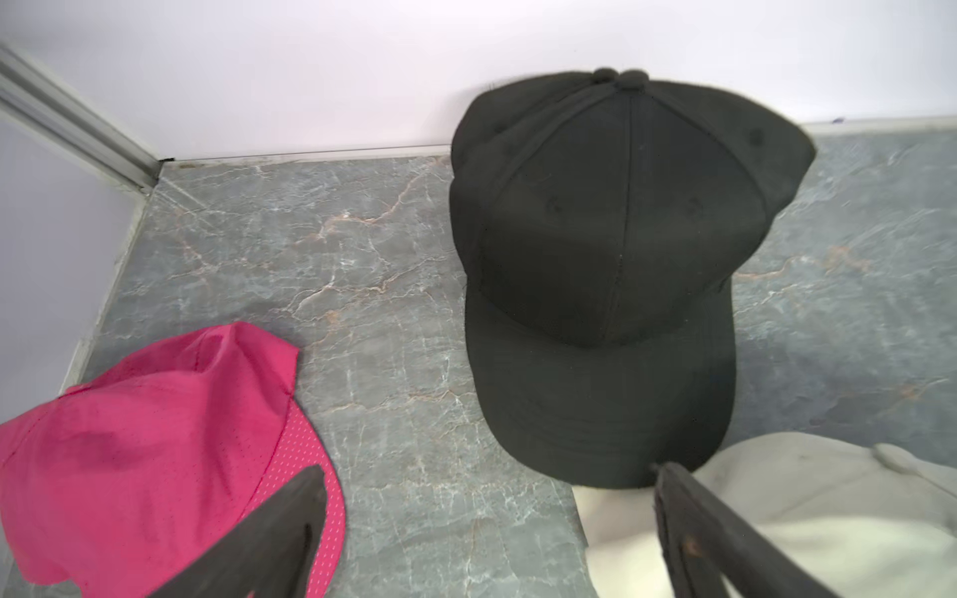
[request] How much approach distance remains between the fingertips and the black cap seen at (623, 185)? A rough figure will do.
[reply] 11 cm
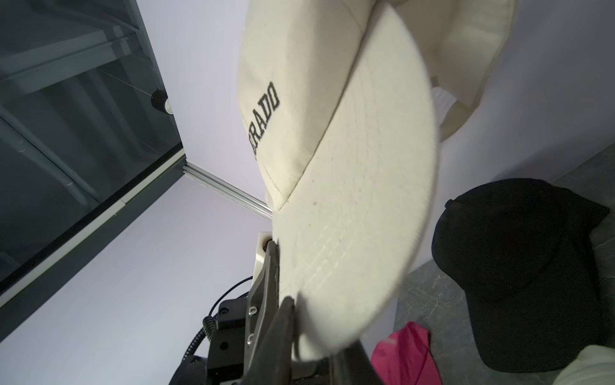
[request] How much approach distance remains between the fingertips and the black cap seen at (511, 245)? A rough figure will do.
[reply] 16 cm
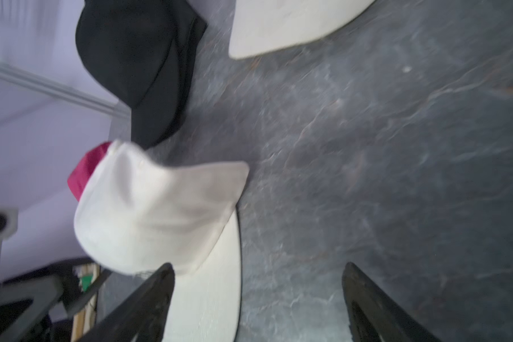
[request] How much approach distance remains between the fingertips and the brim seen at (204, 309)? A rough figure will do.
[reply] 4 cm
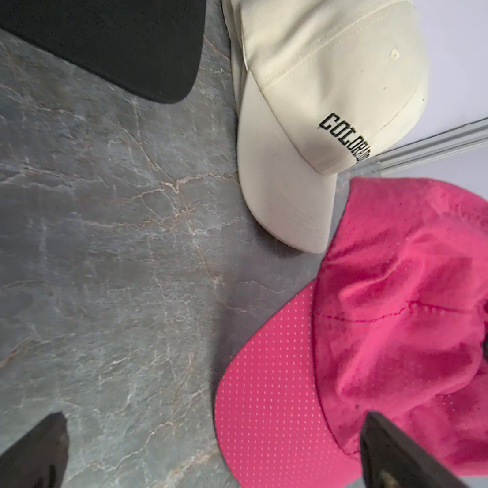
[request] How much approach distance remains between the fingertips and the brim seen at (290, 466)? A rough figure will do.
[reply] 5 cm
